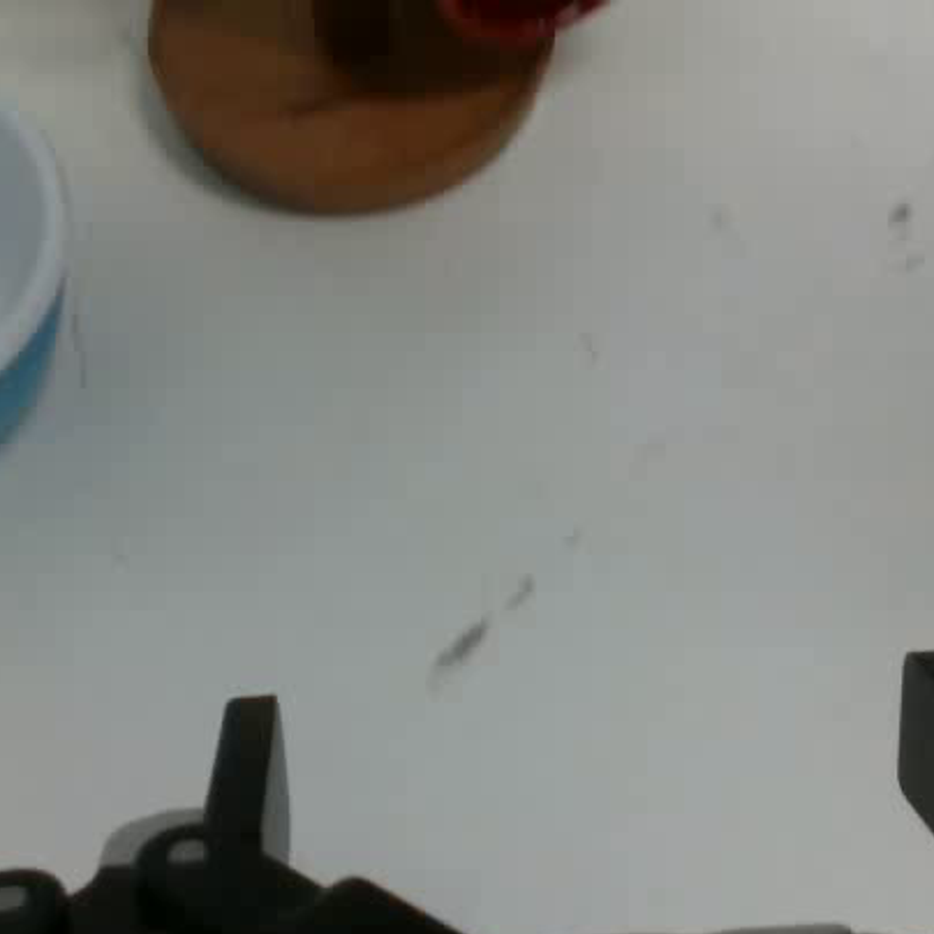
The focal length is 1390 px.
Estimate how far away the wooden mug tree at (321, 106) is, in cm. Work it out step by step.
Real size ~ 12.9 cm
Endpoints: (169, 106), (528, 106)
Size in the image = 528 - 169 = 359 px
Depth = focal length * real size / size in the image = 1390 * 12.9 / 359 = 49.9 cm
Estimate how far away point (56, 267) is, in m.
0.436
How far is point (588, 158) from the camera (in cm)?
51.1
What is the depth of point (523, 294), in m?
0.487
